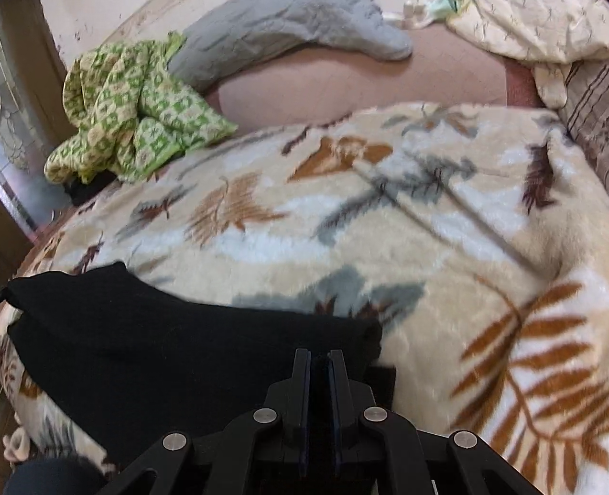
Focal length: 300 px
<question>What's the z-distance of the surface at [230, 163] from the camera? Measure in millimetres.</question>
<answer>486 millimetres.</answer>
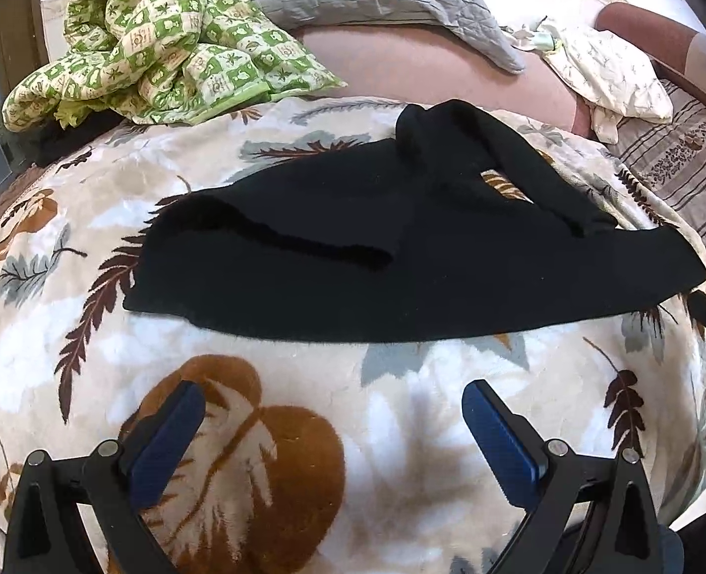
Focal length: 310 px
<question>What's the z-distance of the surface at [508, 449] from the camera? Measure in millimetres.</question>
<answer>74 millimetres.</answer>
